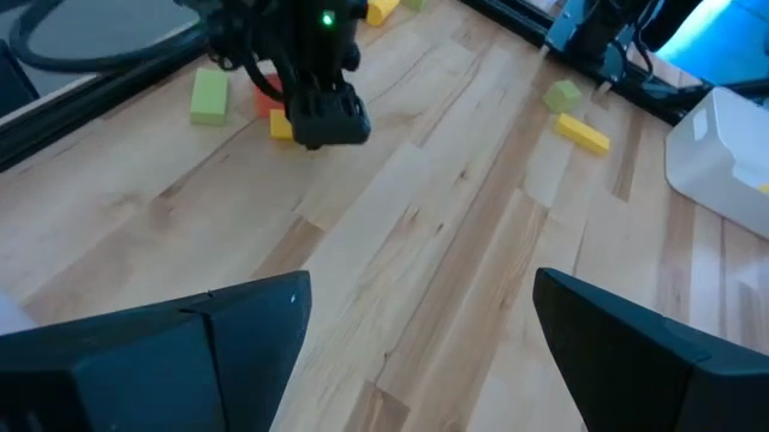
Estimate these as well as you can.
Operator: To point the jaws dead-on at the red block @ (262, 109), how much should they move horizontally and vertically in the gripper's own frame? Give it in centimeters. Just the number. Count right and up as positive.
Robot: -13.6, 2.7
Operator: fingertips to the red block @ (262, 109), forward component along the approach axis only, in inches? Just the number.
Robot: 11.9
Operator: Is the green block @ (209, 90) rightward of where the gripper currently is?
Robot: No.
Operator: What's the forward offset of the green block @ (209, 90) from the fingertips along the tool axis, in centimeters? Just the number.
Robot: 29.3
